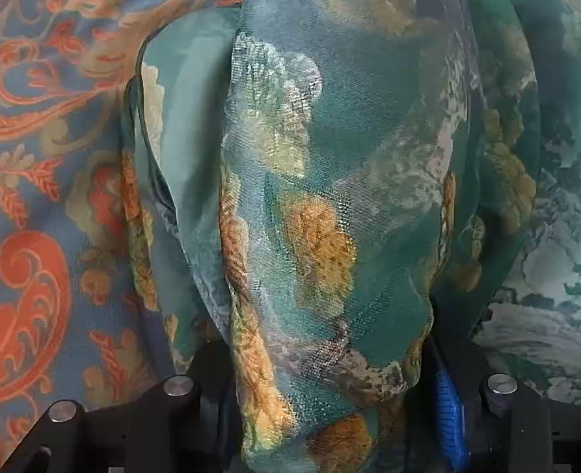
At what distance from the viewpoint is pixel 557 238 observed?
0.16m

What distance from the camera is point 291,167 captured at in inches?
2.73

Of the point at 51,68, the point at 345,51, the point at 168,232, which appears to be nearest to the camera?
the point at 345,51

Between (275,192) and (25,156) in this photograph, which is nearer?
(275,192)

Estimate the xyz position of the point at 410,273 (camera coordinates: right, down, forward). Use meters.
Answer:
(0.023, 0.007, 0.073)

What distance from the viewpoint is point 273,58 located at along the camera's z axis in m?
0.07

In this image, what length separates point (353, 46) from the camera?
67mm

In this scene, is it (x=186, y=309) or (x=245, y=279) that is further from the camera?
(x=186, y=309)

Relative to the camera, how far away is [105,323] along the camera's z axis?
0.13 metres

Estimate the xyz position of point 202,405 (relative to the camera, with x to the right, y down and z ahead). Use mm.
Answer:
(-19, 35, 77)

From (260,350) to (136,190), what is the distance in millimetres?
82

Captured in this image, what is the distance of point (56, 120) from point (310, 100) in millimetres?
129

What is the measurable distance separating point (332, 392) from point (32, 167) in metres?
0.14

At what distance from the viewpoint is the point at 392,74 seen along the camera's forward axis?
0.07 metres

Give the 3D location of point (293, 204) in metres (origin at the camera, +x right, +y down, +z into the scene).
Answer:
(0.000, -0.006, 0.070)

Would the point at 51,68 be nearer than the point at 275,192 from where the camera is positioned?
No

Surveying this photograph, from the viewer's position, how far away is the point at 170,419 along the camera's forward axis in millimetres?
70

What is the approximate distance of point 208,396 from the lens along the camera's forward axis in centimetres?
7.9

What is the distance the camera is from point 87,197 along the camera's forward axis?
137mm

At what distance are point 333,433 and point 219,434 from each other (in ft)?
0.07

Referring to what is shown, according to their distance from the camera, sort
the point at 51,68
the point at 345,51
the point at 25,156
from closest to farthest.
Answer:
the point at 345,51, the point at 25,156, the point at 51,68

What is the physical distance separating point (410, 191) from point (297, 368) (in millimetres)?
39

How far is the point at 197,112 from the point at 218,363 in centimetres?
5.8
